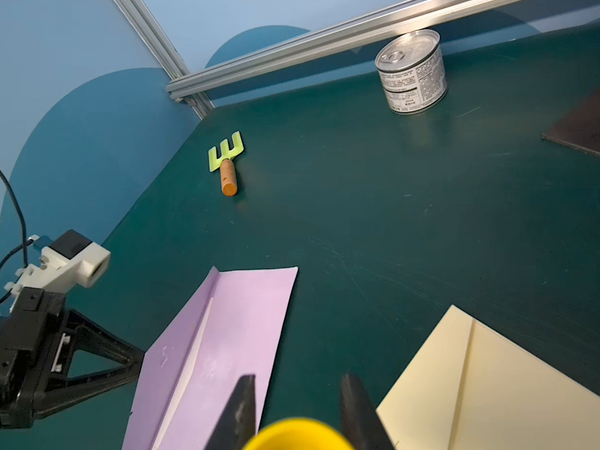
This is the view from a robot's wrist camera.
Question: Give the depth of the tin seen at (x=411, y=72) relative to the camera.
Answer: Depth: 39.0 cm.

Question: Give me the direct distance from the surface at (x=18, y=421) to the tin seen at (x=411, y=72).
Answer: It comes to 47.5 cm.

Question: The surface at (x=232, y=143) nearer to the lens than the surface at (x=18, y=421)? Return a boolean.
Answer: false

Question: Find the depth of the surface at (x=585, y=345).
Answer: The camera is 21.0 cm from the surface at (x=585, y=345).

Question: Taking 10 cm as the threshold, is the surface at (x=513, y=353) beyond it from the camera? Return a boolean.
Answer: true

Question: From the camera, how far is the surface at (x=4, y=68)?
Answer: Approximately 48.5 cm.

